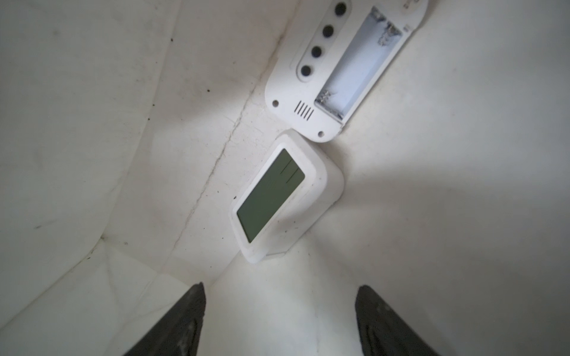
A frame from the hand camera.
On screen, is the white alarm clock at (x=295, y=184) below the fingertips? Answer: No.
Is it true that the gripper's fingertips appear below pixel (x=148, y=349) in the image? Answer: No.
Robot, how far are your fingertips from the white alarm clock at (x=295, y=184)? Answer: 0.056 meters from the fingertips.
